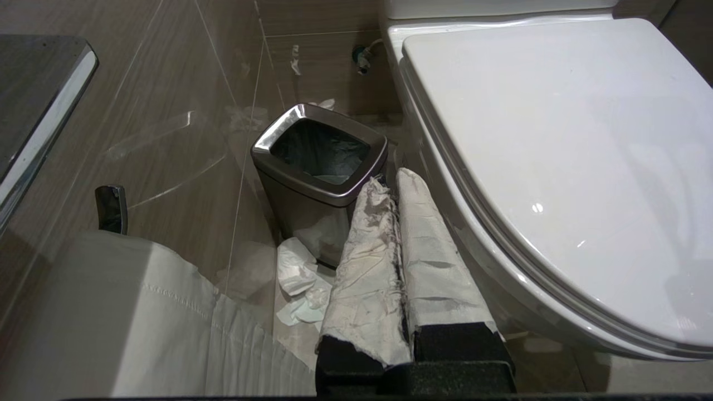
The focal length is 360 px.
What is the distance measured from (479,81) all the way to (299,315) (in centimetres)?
52.5

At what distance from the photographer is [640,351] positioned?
324 mm

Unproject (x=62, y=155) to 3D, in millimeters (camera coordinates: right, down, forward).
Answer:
(-185, -32, 222)

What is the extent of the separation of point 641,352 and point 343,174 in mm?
551

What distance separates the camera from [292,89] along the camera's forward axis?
1001mm

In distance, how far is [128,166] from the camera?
286mm

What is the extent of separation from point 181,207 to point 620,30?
2.167ft

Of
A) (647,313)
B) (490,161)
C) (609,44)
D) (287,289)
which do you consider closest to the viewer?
(647,313)

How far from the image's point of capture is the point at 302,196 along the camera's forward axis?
1.977ft

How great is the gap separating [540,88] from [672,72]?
0.191 meters

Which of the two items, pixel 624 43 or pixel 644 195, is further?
pixel 624 43

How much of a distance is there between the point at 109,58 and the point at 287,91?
2.492 ft

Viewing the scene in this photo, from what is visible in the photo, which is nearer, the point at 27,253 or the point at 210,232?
the point at 27,253

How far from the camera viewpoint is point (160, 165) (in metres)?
0.334

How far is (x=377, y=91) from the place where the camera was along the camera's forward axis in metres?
1.014

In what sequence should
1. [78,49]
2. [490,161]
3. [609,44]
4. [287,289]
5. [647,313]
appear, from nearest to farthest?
[78,49], [647,313], [490,161], [609,44], [287,289]

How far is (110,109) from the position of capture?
0.882 feet

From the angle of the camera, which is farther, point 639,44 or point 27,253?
point 639,44

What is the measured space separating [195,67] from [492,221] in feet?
1.290

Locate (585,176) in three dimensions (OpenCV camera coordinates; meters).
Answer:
(0.249, -0.033, 0.393)

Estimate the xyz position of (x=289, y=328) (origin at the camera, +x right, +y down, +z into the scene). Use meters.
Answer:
(-0.135, 0.236, 0.698)

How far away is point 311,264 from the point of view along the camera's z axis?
76.0 cm

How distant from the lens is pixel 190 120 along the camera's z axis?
413 mm
